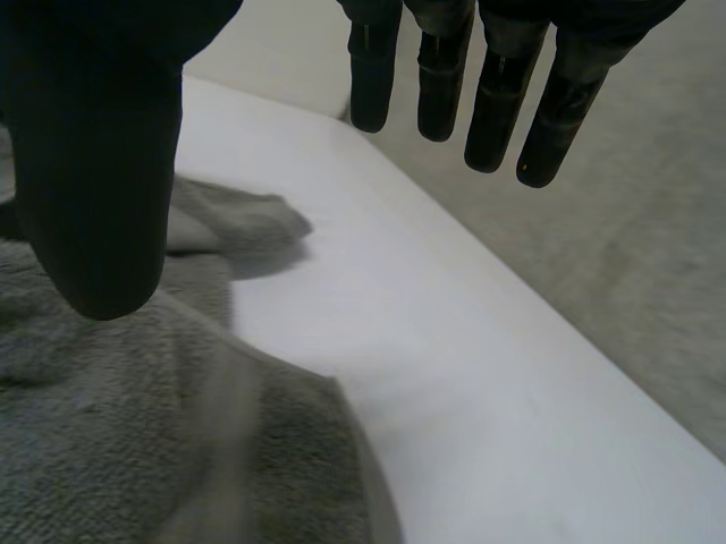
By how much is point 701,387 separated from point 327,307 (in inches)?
18.61

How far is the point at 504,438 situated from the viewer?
344mm

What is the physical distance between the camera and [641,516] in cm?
35.8

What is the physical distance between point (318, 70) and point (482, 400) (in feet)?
2.30

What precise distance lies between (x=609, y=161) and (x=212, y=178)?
50.8 centimetres

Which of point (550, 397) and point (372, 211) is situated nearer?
point (550, 397)

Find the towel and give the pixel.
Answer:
(149, 421)

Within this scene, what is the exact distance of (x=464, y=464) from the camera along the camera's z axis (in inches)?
11.95

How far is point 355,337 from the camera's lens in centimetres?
36.0

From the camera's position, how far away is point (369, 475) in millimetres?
262

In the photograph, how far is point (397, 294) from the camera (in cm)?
44.9

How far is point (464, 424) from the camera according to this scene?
1.096ft

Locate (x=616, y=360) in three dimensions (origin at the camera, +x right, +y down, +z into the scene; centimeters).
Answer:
(34.2, 12.3, 59.0)

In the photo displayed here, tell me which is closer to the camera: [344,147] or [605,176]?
[605,176]

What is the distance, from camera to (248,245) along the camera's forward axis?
1.208 feet

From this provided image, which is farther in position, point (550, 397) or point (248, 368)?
point (550, 397)

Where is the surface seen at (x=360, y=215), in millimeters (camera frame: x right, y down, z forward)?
(1, -67, 575)

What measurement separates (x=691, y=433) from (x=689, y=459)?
0.07 metres
